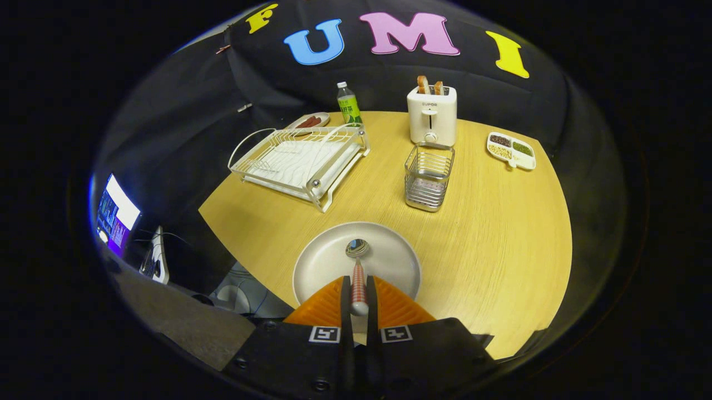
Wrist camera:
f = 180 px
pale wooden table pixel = x=500, y=233
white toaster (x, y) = x=432, y=114
